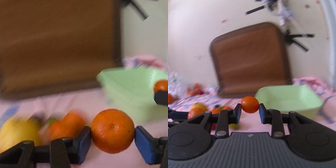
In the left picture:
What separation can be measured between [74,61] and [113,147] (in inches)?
14.87

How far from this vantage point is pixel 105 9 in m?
0.467

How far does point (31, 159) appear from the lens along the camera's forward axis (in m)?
0.084

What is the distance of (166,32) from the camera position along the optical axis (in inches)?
24.03

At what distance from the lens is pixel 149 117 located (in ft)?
0.960

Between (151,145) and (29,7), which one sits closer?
(151,145)

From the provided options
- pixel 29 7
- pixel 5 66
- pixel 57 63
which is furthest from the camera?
pixel 57 63

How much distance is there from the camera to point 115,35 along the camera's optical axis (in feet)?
1.670

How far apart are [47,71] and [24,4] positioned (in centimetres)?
18.8

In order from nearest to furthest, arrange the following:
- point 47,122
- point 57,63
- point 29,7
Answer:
1. point 47,122
2. point 29,7
3. point 57,63

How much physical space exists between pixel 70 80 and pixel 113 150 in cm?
33.8

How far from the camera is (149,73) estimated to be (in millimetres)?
439

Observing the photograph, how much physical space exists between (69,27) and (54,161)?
42.1 centimetres

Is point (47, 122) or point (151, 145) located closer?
point (151, 145)

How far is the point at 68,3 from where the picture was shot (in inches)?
16.86

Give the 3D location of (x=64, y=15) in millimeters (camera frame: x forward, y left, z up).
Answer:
(438, 56, 179)

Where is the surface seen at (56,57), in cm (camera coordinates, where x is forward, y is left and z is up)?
(47.1, 7.7, 7.1)

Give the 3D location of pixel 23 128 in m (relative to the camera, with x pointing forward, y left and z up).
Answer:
(0.205, 0.076, -0.054)

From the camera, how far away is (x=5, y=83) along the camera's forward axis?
0.440 meters

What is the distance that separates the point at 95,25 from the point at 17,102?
0.289m

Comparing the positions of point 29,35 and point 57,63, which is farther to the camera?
point 57,63

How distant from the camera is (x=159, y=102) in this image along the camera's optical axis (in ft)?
0.654

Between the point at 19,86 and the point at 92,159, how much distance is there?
0.294m
